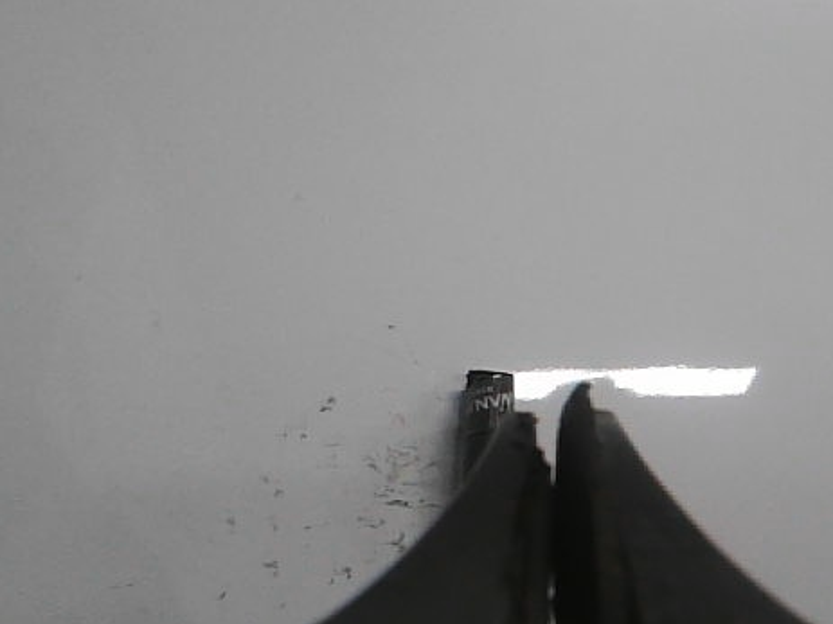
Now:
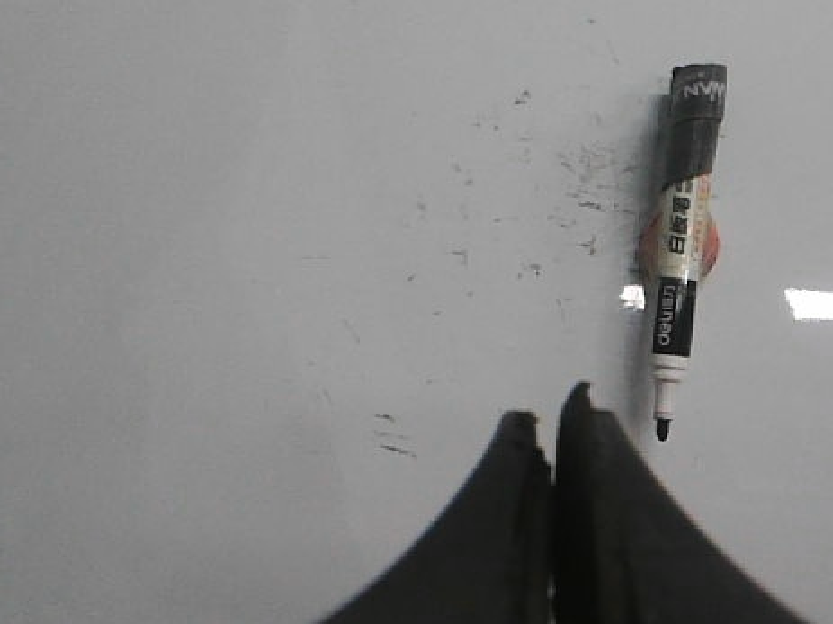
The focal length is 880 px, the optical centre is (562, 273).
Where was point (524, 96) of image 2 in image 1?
[329, 402]
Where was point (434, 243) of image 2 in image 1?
[245, 557]
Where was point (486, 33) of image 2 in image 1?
[290, 345]
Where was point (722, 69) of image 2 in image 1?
[509, 378]
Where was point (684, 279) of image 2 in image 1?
hidden
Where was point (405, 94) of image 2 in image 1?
[211, 411]
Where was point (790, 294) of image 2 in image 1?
hidden
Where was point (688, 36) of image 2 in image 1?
[481, 335]
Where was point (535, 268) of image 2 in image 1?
[347, 572]
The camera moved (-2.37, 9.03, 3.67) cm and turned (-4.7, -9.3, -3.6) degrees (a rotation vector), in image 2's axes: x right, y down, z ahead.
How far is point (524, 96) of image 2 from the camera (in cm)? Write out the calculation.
In image 1: (329, 402)
Lens distortion: small
Without the rotation = (329, 402) rotated by (4.7, 9.3, 3.6) degrees = (473, 316)
Disparity in y = 316 - 96 = 220 px
Pixels from centre = 316 - 273 = 43 px
Depth = (focal length × move down - pixels from centre × move ahead) / disparity = (880 × 9.03 - 43 × 3.67) / 220 = (7946.4 - 157.81) / 220 = 7788.59 / 220 = 35.4 cm
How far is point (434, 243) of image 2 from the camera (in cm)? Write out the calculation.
In image 1: (245, 557)
Lens distortion: small
Without the rotation = (245, 557) rotated by (4.7, 9.3, 3.6) degrees = (390, 454)
Disparity in y = 454 - 243 = 211 px
Pixels from centre = 454 - 273 = 181 px
Depth = (focal length × move down - pixels from centre × move ahead) / disparity = (880 × 9.03 - 181 × 3.67) / 211 = (7946.4 - 664.27) / 211 = 7282.13 / 211 = 34.5 cm
